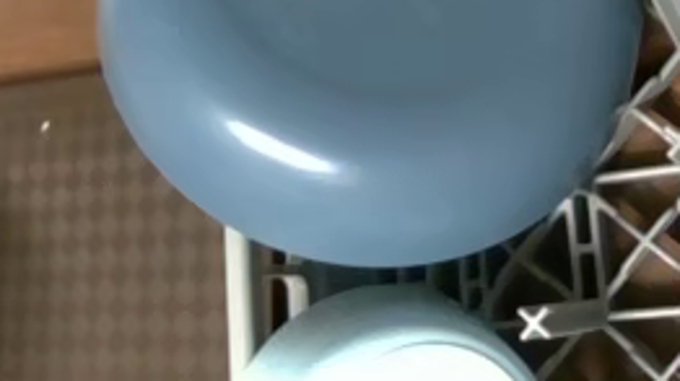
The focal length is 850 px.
Question: Is point column 587, row 317 more remote from the camera than point column 234, row 128?
(A) Yes (B) No
Answer: (A)

Question: how much deeper in the frame is point column 35, row 237 than point column 294, row 102
(A) 13.8 cm (B) 24.9 cm
Answer: (B)

Question: Need the camera-distance difference: point column 120, row 379 minus point column 590, row 141.
(A) 194.3 cm (B) 40.5 cm (C) 88.7 cm (D) 18.5 cm
Answer: (D)

Question: What depth would a depth sensor at the camera report for point column 525, row 138?
(A) 26.3 cm (B) 12.1 cm
Answer: (A)

Question: Distance, point column 35, row 237 to point column 587, row 317?
(A) 33.1 cm (B) 72.3 cm (C) 15.1 cm
Answer: (A)

